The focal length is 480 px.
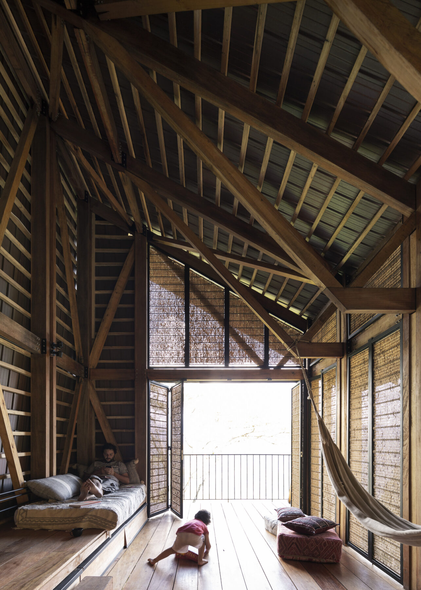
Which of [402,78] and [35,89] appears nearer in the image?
[402,78]

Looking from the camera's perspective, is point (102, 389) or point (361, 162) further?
point (102, 389)

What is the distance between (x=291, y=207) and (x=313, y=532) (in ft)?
10.9

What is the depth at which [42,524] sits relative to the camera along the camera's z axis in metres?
4.25

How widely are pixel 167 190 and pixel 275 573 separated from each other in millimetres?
3874

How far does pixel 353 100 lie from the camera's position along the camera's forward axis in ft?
10.5

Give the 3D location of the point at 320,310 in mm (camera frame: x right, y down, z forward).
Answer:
(1607, 227, 7074)

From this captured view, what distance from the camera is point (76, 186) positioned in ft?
23.5

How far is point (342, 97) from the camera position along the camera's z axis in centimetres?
317

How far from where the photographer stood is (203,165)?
16.5 feet

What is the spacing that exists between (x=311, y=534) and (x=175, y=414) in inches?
122

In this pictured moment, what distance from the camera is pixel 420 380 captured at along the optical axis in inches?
133

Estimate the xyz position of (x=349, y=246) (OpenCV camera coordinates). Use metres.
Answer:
(1.42, -0.49, 4.97)

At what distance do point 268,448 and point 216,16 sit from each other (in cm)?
1545

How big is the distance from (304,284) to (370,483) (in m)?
2.84

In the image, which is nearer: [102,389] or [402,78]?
[402,78]

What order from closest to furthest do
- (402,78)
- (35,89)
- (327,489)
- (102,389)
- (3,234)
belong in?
(402,78) < (3,234) < (35,89) < (327,489) < (102,389)

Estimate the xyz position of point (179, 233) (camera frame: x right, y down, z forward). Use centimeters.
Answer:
(-48, -94, 746)

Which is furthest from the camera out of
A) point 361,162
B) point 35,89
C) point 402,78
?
point 35,89

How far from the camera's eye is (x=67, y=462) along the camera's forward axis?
6438 mm

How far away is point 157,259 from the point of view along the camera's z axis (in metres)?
8.01

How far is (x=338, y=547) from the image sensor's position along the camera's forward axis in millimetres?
4730

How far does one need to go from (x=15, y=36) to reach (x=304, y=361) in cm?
598
